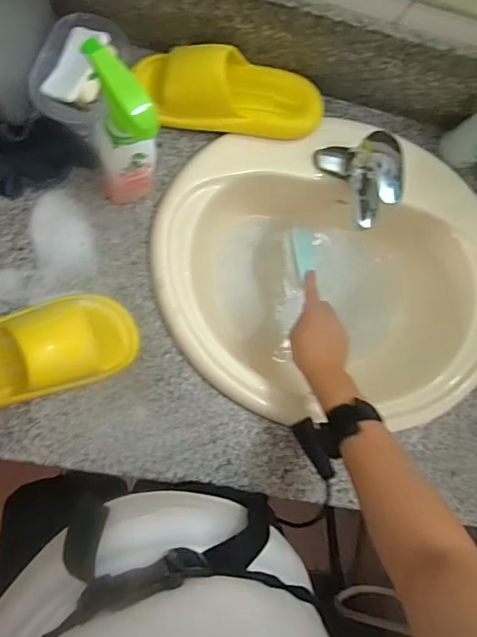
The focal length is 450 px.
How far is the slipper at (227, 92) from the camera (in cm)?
61.3
